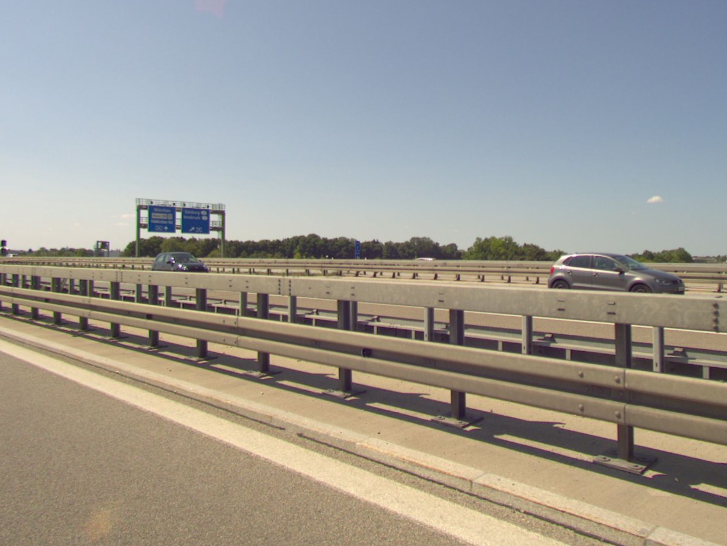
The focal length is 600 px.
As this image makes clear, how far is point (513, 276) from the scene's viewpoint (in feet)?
64.3

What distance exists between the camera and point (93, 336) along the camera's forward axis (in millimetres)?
10166

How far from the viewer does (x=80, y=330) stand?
10.4m

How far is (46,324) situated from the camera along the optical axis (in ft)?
39.4

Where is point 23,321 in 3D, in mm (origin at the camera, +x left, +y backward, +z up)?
(6943, -12595, -957)

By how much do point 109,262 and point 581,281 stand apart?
174 feet

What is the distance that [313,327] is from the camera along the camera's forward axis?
8.94 metres

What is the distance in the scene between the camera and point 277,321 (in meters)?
9.61

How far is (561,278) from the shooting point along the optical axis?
60.5 ft

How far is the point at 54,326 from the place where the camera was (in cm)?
1138

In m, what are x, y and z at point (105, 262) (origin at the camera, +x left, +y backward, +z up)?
(25.95, -61.36, 1.11)

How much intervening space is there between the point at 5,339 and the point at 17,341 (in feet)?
2.14

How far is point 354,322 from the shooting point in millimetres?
8094

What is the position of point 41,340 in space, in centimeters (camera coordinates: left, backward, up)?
(512, -983, -103)
